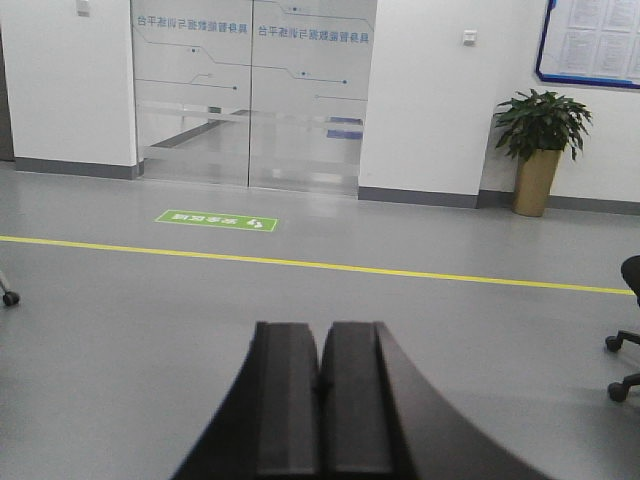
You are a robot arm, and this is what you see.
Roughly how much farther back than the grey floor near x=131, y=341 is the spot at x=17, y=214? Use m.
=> 1.22 metres
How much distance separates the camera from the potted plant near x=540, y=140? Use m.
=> 3.59 metres
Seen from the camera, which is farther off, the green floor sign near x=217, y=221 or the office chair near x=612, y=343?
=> the green floor sign
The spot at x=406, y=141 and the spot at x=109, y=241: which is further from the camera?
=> the spot at x=406, y=141
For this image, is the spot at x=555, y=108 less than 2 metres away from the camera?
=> nope
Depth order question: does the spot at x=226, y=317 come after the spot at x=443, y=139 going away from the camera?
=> nope
